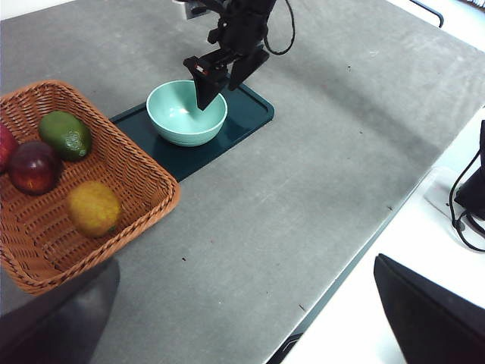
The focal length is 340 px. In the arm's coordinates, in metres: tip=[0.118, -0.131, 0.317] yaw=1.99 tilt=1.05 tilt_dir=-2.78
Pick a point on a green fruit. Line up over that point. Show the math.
Green fruit: at (66, 135)
Going straight down, the gripper lands: below the picture
Error right in the picture ≈ -0.219 m
Error up in the picture ≈ 0.282 m
Picture right, in the arm's axes = (cos(yaw), sin(yaw)) = (cos(1.99), sin(1.99)) = (-0.407, 0.913)
Picture up, in the arm's axes = (-sin(yaw), cos(yaw)) = (-0.913, -0.407)
Move = error right · picture right + error up · picture up = -0.219 · (-0.407, 0.913) + 0.282 · (-0.913, -0.407) = (-0.168, -0.315) m
Target = tip + move = (0.118, -0.131) + (-0.168, -0.315) = (-0.050, -0.446) m
Length of the move = √((-0.168)² + (-0.315)²) = 0.357 m
Lined up to begin with (within 0.02 m)? 0.357 ≥ 0.02, so no
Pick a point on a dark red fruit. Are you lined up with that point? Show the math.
Dark red fruit: at (35, 166)
Going straight down, the gripper lands: below the picture
Error right in the picture ≈ -0.238 m
Error up in the picture ≈ 0.227 m
Picture right, in the arm's axes = (cos(yaw), sin(yaw)) = (cos(1.99), sin(1.99)) = (-0.407, 0.913)
Picture up, in the arm's axes = (-sin(yaw), cos(yaw)) = (-0.913, -0.407)
Move = error right · picture right + error up · picture up = -0.238 · (-0.407, 0.913) + 0.227 · (-0.913, -0.407) = (-0.110, -0.310) m
Target = tip + move = (0.118, -0.131) + (-0.110, -0.310) = (0.008, -0.441) m
Length of the move = √((-0.110)² + (-0.310)²) = 0.329 m
Lined up (within 0.02 m)? 0.329 ≥ 0.02, so no
